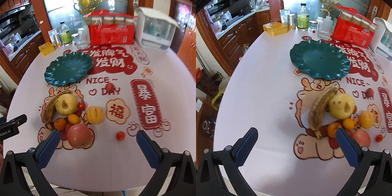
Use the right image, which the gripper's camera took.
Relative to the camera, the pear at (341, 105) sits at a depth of 20.1 centimeters.
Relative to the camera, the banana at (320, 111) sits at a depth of 21.9 centimeters.
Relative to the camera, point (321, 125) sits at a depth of 23.3 centimeters.
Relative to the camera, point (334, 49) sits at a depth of 35.5 centimeters.
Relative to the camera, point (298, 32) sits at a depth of 47.4 centimeters.
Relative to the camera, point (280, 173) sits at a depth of 17.9 centimeters.
